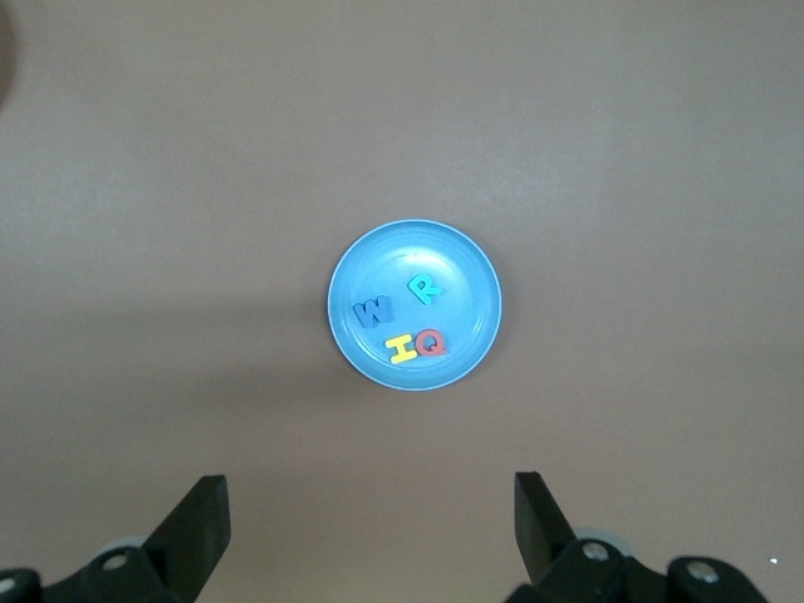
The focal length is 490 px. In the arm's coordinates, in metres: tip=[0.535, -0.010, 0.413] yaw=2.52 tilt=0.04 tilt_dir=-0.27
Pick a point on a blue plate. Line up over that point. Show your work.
Blue plate: at (415, 304)
Going straight down, the gripper lands at: (406, 308)
Gap right in the image ≈ 0.011 m
Gap up in the image ≈ 0.005 m
Image right, in the arm's axes = (cos(yaw), sin(yaw)) = (cos(2.52), sin(2.52)) = (-0.813, 0.582)
Image up, in the arm's axes = (-sin(yaw), cos(yaw)) = (-0.582, -0.813)
Move = gap right × image right + gap up × image up = 0.011 × (-0.813, 0.582) + 0.005 × (-0.582, -0.813) = (-0.012, 0.002) m
Target = tip + move = (0.535, -0.010) + (-0.012, 0.002) = (0.523, -0.008) m
Distance to move = √((-0.012)² + 0.002²) = 0.012 m
Lined up before the move (within 0.02 m)? 0.012 < 0.02, so yes
